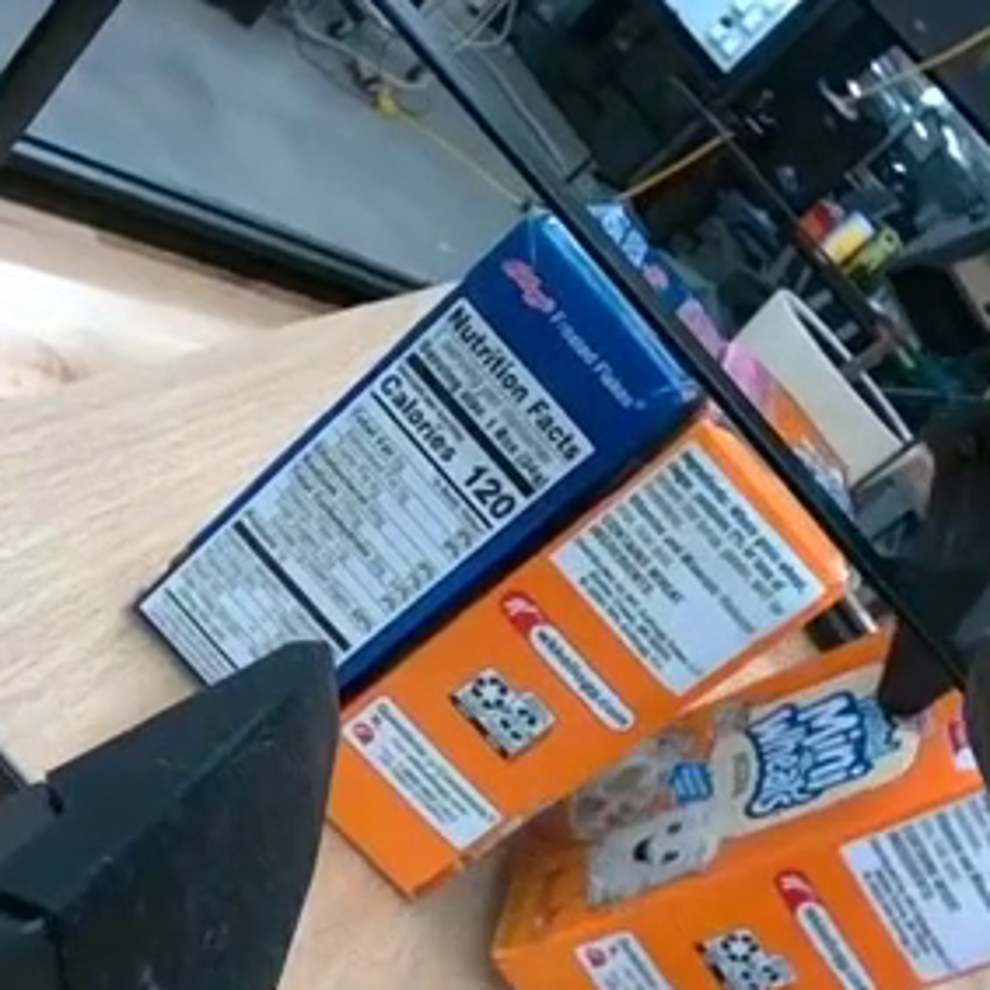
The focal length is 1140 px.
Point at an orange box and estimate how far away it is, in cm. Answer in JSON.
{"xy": [694, 568], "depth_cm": 19.4}
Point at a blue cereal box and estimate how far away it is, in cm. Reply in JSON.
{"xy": [529, 393], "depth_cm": 18.9}
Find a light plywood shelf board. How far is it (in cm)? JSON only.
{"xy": [1, 515], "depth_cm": 22.8}
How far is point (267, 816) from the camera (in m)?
0.088
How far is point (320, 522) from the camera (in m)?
0.210
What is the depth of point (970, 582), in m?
0.256
